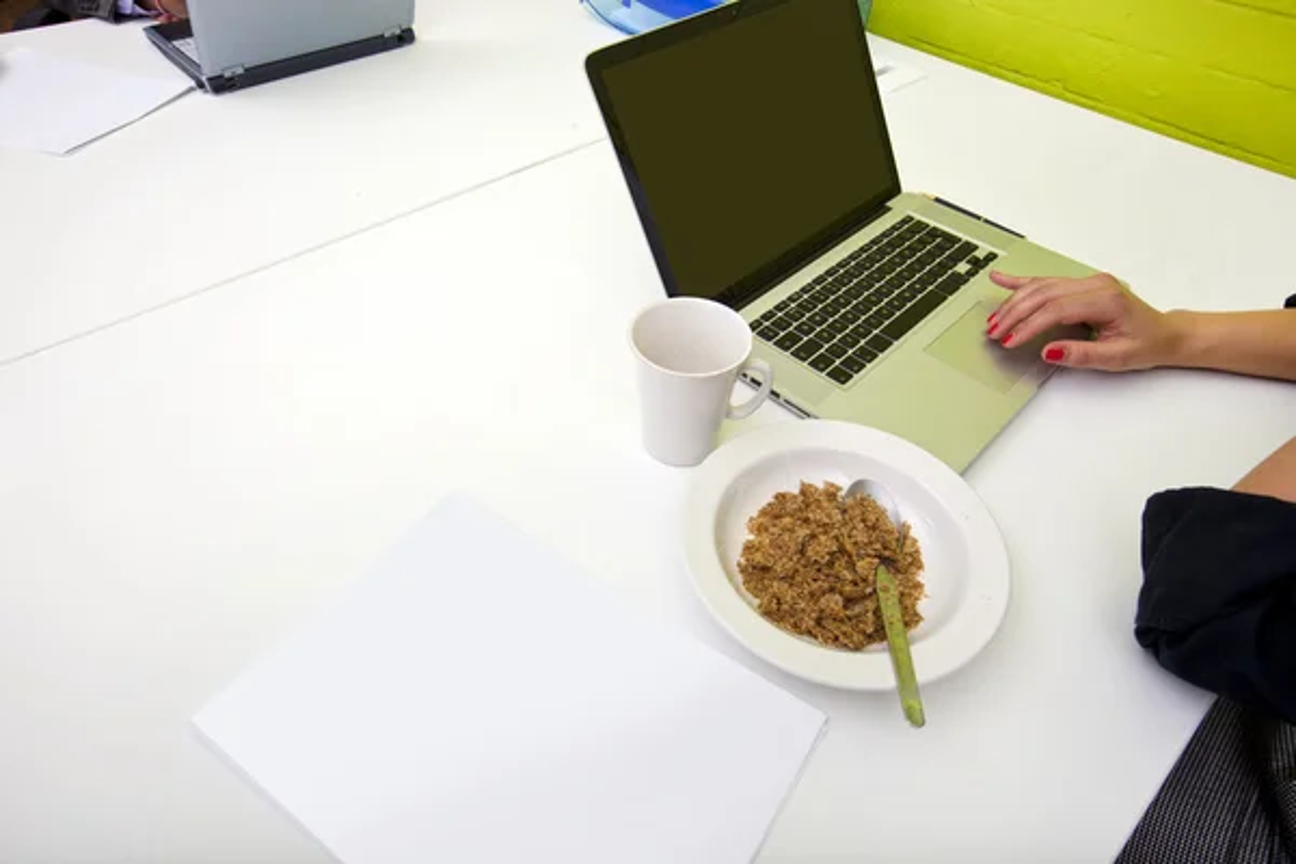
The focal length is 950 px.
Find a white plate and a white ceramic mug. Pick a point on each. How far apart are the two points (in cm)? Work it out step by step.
White plate: pixel (923, 508), depth ≈ 63.6 cm
White ceramic mug: pixel (692, 374), depth ≈ 61.8 cm
Difference in the image plane ≈ 18.0 cm
Depth difference = 63.6 − 61.8 = 1.8 cm
Straight-line distance = √(difference in the image plane² + depth difference²) = √(18.0² + 1.8²) = 18.1 cm
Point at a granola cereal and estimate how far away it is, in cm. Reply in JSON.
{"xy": [828, 567], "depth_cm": 58.8}
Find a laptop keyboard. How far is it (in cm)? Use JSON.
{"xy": [871, 299], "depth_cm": 79.2}
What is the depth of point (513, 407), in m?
0.710
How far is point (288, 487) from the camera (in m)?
0.638
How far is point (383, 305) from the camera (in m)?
0.790
